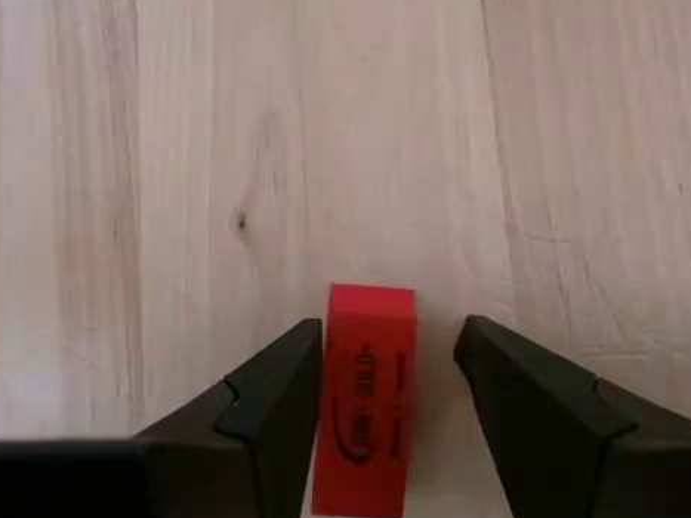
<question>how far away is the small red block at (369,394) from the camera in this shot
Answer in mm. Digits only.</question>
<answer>86</answer>
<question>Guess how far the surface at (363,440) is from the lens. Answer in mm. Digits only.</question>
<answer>85</answer>
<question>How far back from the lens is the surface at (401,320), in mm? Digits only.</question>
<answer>87</answer>
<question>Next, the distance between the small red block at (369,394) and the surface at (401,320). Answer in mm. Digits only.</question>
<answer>14</answer>
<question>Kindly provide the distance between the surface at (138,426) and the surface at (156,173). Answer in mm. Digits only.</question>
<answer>56</answer>
